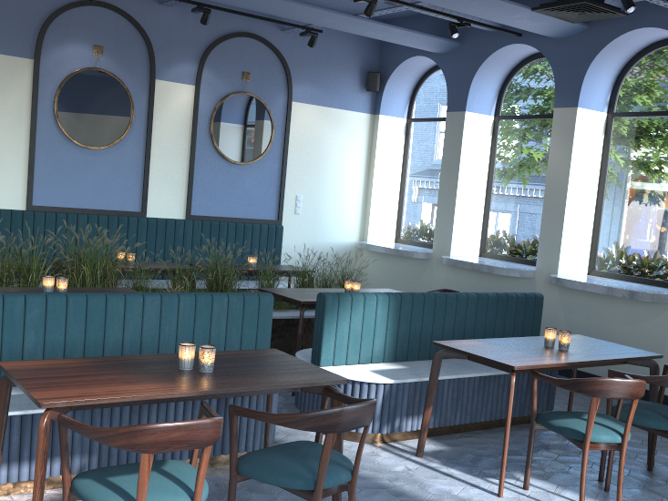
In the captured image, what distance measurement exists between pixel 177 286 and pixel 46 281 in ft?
5.45

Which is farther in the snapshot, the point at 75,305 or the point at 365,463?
the point at 365,463

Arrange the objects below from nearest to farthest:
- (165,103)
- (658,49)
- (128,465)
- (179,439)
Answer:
(179,439) < (128,465) < (658,49) < (165,103)

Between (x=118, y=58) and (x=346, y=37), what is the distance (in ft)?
10.0

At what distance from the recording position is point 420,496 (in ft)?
14.6

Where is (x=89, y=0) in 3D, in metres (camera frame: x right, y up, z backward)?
(-2.38, 2.44, -7.96)

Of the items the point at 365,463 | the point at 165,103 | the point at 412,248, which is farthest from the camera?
the point at 412,248

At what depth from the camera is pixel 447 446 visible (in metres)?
5.41

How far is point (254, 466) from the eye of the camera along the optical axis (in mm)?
3398

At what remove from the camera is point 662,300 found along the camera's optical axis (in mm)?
7091

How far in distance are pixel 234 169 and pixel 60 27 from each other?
2.47 metres

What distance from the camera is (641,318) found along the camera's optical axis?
7.40 metres

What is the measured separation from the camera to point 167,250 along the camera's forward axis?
9212 millimetres

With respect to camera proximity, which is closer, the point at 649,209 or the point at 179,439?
the point at 179,439

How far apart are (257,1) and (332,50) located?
2.40m

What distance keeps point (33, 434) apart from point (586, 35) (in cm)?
641

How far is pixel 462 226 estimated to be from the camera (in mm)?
9548

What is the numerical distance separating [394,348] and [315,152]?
495cm

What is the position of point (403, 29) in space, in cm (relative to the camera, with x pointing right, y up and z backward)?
(76, 243, -893)

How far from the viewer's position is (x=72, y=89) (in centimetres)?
848

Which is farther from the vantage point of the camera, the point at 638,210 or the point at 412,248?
the point at 412,248

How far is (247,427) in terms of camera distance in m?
4.70

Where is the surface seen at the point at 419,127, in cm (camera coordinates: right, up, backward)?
(114, 164, -1076)
